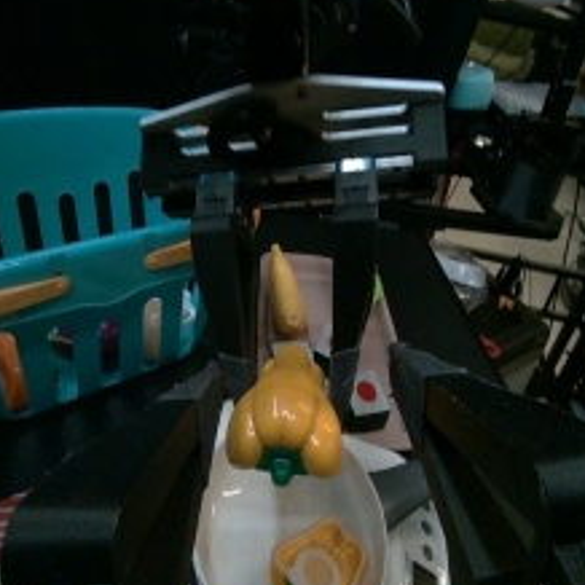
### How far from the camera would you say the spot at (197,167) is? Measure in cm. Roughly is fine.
The spot at (197,167) sits about 17 centimetres away.

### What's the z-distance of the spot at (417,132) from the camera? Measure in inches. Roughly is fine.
6 inches.

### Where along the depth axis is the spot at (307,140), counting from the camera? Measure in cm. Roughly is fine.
17 centimetres or so.

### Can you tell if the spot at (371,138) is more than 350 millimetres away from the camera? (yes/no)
No.

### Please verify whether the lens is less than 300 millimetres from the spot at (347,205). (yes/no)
Yes.

